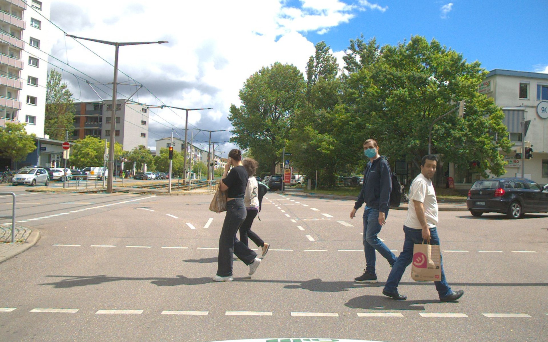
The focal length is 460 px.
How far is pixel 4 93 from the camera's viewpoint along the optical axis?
2521 inches

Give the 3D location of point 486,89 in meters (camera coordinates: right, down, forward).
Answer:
(18.62, -6.70, 41.25)

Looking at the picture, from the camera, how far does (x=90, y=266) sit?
23.9ft

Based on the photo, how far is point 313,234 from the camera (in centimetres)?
1135

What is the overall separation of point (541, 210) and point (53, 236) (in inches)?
631

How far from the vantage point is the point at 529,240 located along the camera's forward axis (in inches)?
419

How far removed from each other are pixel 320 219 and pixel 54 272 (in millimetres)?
9618

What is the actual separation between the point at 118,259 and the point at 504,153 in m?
40.8

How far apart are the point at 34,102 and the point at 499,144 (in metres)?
66.1

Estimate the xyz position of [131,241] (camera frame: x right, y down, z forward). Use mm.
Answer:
(-3065, 1459, 9583)

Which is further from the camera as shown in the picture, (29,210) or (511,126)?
(511,126)

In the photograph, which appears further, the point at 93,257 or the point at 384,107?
the point at 384,107

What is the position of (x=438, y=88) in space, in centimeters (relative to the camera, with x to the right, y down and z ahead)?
(1245, -594, 3586)

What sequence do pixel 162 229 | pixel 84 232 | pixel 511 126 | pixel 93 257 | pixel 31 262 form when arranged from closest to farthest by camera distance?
1. pixel 31 262
2. pixel 93 257
3. pixel 84 232
4. pixel 162 229
5. pixel 511 126

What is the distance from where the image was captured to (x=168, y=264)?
7.48m

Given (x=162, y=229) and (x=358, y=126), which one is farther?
(x=358, y=126)

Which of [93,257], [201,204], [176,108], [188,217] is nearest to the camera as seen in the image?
[93,257]

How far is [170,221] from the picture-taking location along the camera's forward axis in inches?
545

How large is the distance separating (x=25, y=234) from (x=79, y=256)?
2.21 meters

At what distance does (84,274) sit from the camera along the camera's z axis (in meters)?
6.61

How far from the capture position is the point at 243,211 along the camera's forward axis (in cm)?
627

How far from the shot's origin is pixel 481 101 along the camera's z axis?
3656cm

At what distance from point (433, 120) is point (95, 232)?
28181 mm
